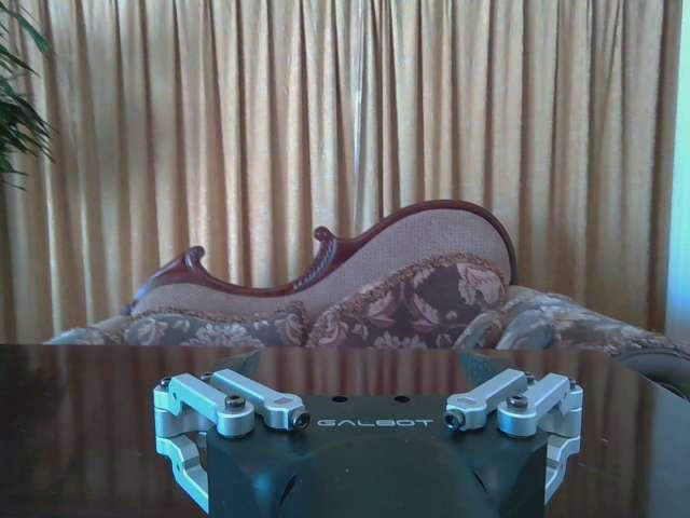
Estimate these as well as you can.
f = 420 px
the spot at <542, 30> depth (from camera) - 7.2 ft
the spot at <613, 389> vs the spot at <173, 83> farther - the spot at <173, 83>
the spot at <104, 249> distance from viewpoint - 7.9 ft
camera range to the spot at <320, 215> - 7.5 ft
